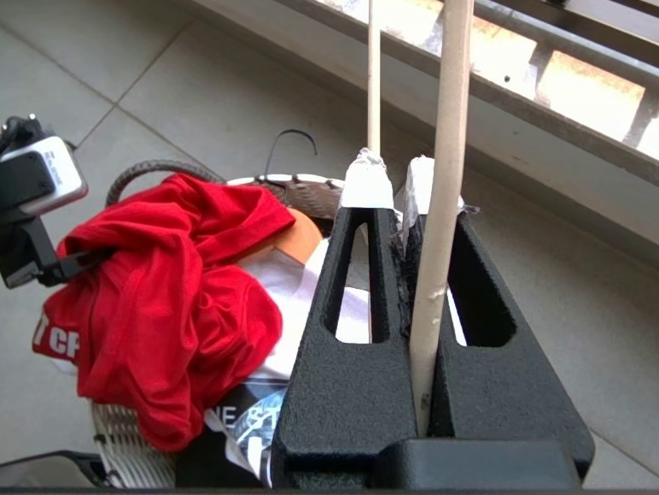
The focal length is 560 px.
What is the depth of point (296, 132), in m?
1.015
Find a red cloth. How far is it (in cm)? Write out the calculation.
Location: (163, 322)
Opposite edges: (79, 394), (262, 189)
Apparent span = sqrt((262 - 79)^2 + (394 - 189)^2) = 275 px
True span ≈ 23.8 cm
Depth = focal length * true span / apparent span = 560 * 23.8 / 275 = 48.5 cm
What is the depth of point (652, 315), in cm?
77.4
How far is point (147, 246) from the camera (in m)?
0.479
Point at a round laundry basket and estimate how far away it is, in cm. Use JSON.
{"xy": [137, 465], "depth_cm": 51.8}
